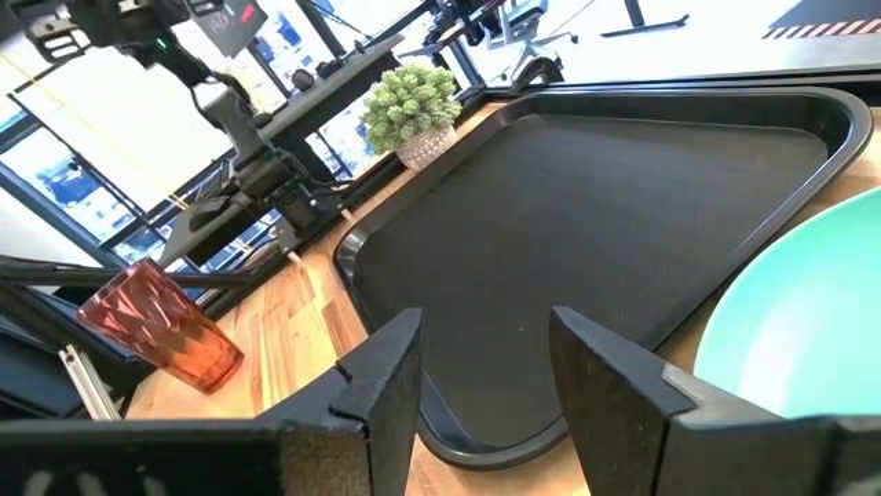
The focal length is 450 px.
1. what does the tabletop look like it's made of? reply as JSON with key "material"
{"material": "wood"}
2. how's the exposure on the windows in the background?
Very bright, mostly blown out
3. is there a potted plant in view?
Yes, there's a small green plant in a pot.
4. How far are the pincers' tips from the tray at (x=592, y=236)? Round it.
around 11 in
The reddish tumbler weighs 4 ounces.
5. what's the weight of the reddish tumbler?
The reddish tumbler weighs 4 ounces.
